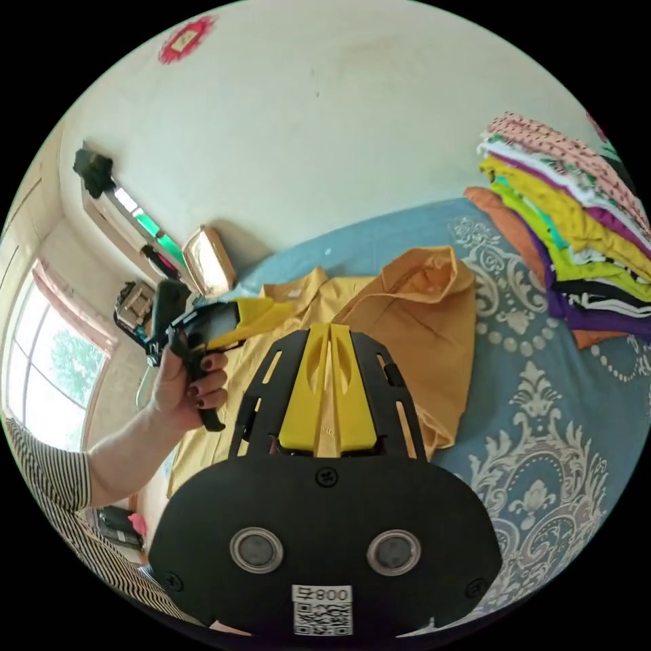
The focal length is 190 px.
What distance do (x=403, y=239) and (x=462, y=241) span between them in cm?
14.6

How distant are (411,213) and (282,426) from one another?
0.627m

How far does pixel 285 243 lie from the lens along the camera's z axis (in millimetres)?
788

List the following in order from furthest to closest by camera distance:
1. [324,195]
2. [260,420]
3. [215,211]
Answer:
1. [215,211]
2. [324,195]
3. [260,420]

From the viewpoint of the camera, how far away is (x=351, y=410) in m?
0.069

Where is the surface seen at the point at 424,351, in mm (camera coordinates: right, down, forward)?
(134, 30, 241)

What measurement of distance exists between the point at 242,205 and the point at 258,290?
0.395m

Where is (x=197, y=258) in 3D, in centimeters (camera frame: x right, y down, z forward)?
(-76.9, -42.5, 92.0)

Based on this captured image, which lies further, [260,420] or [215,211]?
[215,211]

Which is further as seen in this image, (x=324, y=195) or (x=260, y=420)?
(x=324, y=195)

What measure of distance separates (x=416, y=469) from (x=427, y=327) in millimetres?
247

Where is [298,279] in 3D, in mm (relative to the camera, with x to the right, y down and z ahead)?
(-93, -160, 577)

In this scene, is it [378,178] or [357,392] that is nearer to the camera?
[357,392]

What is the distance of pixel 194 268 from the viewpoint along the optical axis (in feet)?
3.252

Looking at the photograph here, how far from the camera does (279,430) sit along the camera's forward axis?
0.062m

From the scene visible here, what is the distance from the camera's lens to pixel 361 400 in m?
0.073

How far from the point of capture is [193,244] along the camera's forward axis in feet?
2.802

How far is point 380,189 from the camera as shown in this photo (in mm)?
490

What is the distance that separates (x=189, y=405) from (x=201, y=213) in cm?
101.7

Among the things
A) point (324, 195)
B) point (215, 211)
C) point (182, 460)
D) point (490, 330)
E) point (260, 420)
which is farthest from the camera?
point (215, 211)

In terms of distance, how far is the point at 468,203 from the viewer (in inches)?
14.90

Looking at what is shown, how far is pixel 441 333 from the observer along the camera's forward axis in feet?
0.794

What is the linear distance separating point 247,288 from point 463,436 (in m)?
0.867
